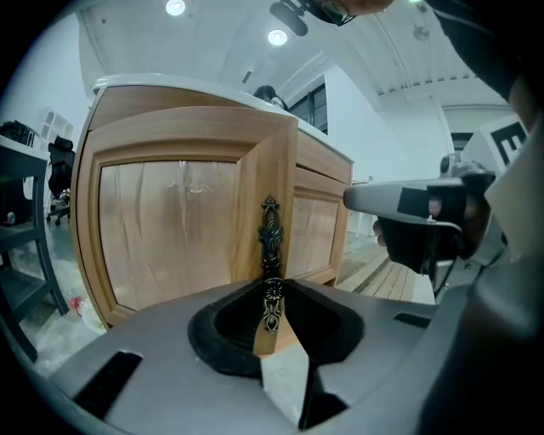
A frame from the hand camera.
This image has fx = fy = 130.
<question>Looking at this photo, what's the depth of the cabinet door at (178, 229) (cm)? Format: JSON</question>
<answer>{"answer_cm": 11.6}</answer>
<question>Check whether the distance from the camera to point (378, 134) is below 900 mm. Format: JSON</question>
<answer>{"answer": false}</answer>
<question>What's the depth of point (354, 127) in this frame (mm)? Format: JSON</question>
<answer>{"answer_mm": 2065}</answer>
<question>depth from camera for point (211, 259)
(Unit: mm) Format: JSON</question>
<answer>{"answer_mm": 127}</answer>
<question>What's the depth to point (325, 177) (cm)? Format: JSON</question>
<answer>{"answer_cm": 27.1}</answer>
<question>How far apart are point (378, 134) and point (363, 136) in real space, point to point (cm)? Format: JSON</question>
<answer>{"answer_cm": 30.6}</answer>
